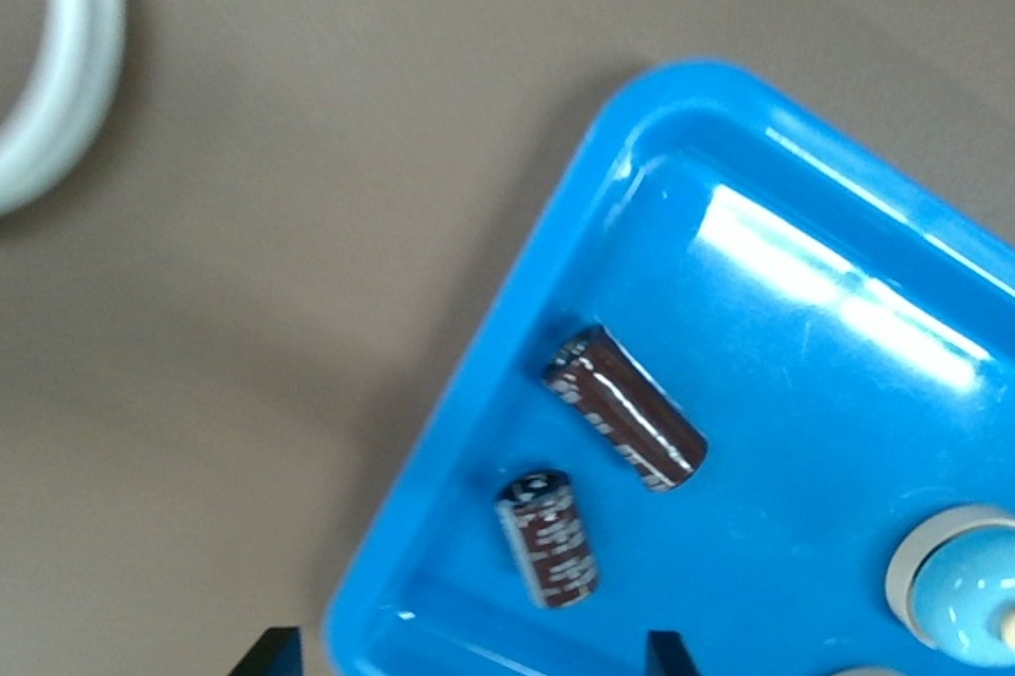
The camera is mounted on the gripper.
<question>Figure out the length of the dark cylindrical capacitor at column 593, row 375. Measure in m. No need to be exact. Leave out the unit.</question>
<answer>0.06</answer>
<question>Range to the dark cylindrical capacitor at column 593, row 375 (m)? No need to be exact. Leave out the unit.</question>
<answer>0.23</answer>
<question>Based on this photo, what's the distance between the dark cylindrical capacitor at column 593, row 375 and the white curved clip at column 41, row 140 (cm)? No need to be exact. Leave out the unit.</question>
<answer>19</answer>
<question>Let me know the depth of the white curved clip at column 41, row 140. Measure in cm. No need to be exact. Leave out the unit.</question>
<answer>21</answer>
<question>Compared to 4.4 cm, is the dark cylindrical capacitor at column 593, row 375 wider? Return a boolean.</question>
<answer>False</answer>
